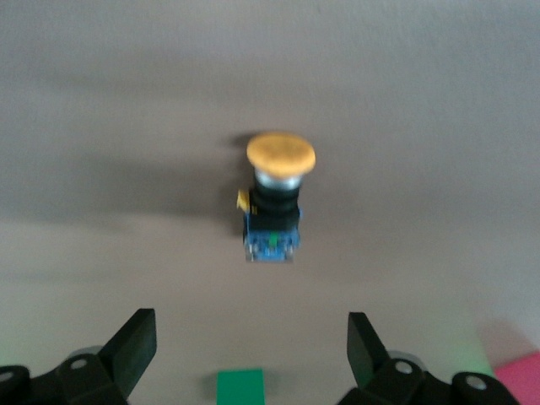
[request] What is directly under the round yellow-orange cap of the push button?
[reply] A silvery metallic collar is directly under the cap.
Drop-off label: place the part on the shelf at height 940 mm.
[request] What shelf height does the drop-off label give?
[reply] 940 mm
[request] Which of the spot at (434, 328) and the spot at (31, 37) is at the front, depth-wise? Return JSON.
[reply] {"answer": "spot at (31, 37)"}
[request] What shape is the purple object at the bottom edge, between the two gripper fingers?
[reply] The object there is green, not purple, and its visible part looks square.
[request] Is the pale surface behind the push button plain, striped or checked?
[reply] Plain, with soft shadows
